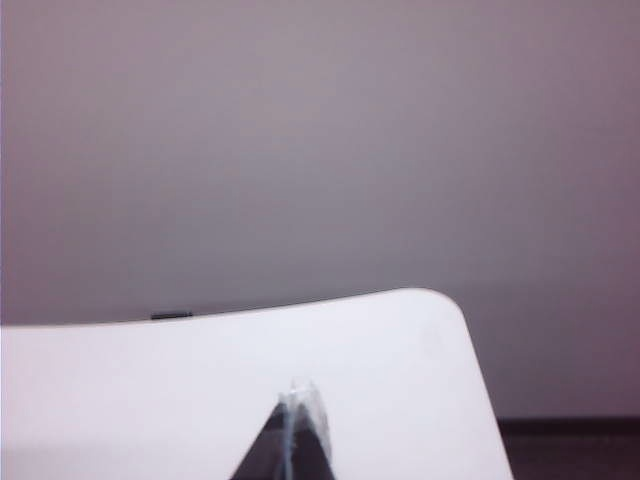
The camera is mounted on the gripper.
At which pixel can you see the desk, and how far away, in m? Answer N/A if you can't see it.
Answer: (201, 380), 0.413 m
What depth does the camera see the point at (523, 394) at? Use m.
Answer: Around 0.981 m.
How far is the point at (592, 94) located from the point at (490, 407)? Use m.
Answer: Around 0.512 m.
